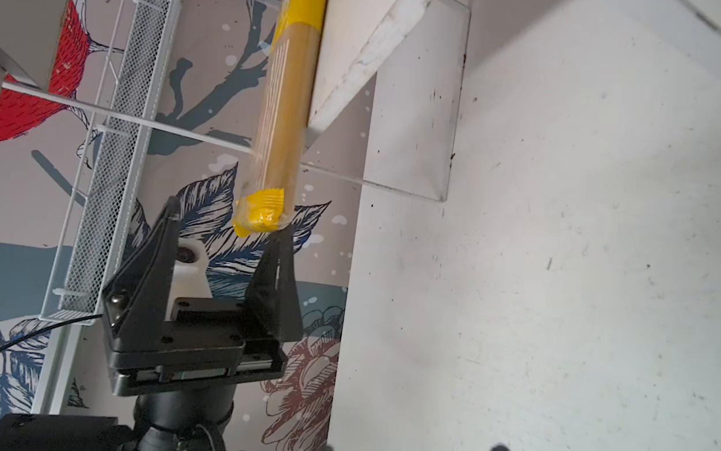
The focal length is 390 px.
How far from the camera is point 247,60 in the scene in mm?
705

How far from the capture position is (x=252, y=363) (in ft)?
0.886

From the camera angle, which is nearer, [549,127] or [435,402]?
[549,127]

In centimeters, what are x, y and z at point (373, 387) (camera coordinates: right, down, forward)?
(1.8, 19.1, 48.1)

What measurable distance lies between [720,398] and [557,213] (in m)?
0.132

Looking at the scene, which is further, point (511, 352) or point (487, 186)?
point (487, 186)

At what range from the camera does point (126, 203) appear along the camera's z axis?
58.4 cm

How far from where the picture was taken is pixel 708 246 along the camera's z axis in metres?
0.160

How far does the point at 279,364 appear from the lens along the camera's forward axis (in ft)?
0.926

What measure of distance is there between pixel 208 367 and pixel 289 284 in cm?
6.9

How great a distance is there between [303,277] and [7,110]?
1.470 ft

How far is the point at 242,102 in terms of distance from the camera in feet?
2.281

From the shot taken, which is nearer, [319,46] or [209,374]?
[209,374]

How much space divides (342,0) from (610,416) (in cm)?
25.9

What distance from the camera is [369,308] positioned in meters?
0.539

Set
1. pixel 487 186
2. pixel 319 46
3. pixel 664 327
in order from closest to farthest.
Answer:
1. pixel 664 327
2. pixel 319 46
3. pixel 487 186

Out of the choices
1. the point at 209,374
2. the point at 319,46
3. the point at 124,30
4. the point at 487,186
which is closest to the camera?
the point at 209,374

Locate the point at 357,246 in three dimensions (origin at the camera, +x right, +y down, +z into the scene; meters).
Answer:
(-0.001, 0.034, 0.642)

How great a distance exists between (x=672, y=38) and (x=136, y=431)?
34.4 cm

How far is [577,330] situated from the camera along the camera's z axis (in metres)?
0.219

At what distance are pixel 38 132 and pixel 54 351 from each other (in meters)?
0.281

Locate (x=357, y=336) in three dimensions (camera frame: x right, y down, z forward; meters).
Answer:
(-0.002, 0.153, 0.567)

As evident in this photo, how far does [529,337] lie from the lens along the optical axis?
254mm
